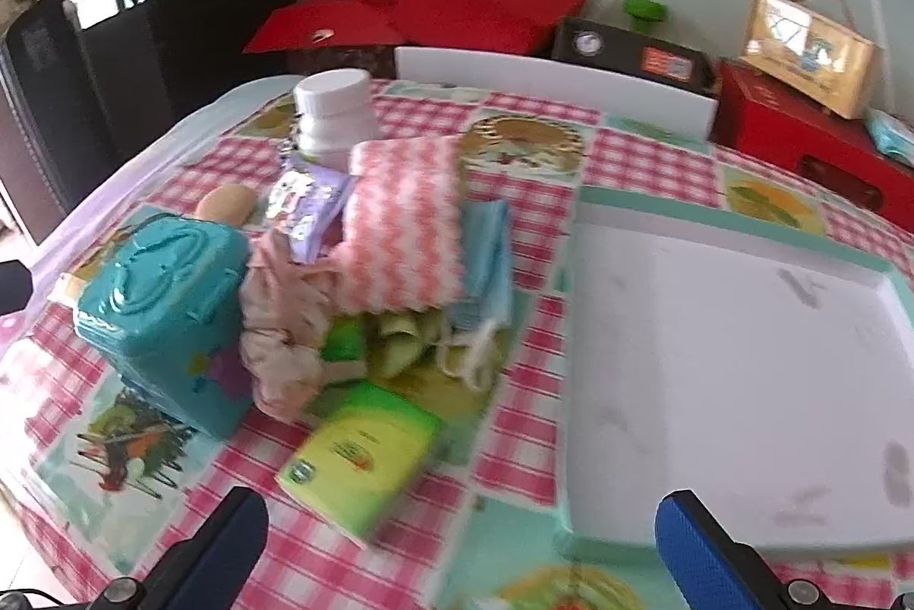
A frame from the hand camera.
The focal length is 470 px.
- the pink-and-white striped cloth grip opening (mm): 59
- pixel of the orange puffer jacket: Not in frame.
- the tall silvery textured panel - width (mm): Not visible.
- blue face mask visible: 1.
